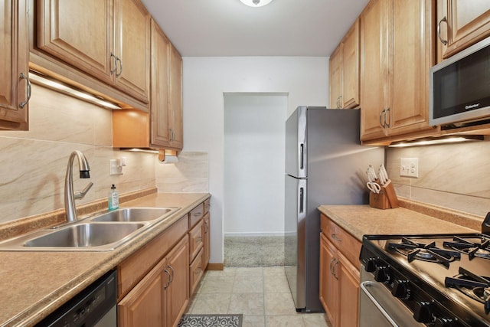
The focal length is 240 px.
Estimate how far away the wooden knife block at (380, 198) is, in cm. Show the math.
Edge pixels: (369, 203), (390, 203)
Physical span ≈ 15.3 cm
Span in the image = 390 − 369 = 21 px
Depth = focal length × physical span ÷ span in the image = 240 × 15.3 ÷ 21 = 174.9 cm
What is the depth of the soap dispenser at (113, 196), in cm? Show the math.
Edge pixels: (113, 183), (113, 210)
Physical span ≈ 18.6 cm
Span in the image = 210 − 183 = 27 px
Depth = focal length × physical span ÷ span in the image = 240 × 18.6 ÷ 27 = 165.3 cm
